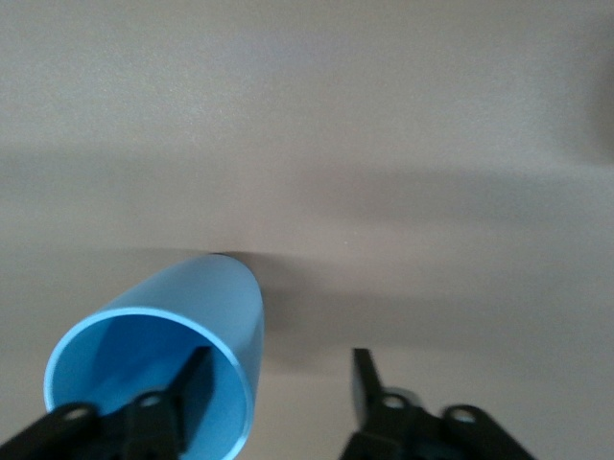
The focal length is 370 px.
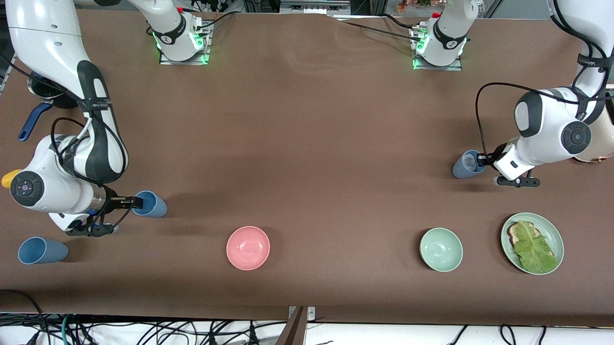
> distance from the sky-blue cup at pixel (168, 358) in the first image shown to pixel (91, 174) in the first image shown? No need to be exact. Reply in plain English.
The distance from the sky-blue cup at pixel (168, 358) in the first image shown to pixel (91, 174) in the first image shown is 12 cm.
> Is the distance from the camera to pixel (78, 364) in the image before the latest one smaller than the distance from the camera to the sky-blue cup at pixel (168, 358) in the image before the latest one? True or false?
true
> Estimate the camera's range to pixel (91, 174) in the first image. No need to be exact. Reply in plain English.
From the look of it, pixel (91, 174) in the first image is 22 cm from the camera.
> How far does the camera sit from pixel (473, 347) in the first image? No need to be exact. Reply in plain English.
Measured from the camera, pixel (473, 347) in the first image is 25 cm away.
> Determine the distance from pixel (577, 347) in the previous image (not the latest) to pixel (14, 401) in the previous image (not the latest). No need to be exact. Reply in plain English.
A string stretched from pixel (577, 347) in the previous image (not the latest) to pixel (14, 401) in the previous image (not the latest) would measure 39 cm.
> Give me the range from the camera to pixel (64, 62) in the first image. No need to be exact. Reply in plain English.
Pixel (64, 62) in the first image has a depth from the camera of 21 cm.
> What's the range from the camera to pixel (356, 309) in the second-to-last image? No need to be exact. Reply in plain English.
The estimated depth of pixel (356, 309) in the second-to-last image from the camera is 24 cm.
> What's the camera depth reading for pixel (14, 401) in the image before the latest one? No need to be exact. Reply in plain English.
Pixel (14, 401) in the image before the latest one lies at roughly 26 cm from the camera.
